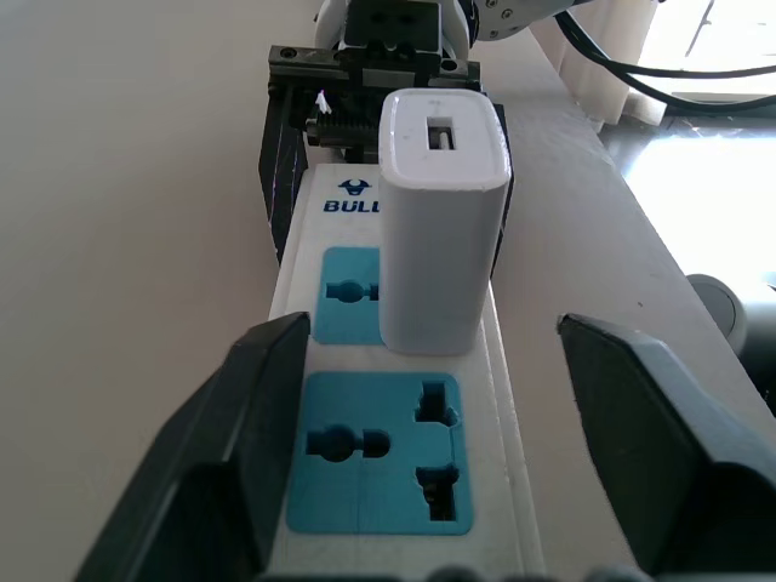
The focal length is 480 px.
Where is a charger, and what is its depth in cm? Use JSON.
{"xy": [444, 229], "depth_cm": 8.3}
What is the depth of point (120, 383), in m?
0.145
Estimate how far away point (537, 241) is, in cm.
19.8
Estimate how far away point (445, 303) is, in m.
0.095
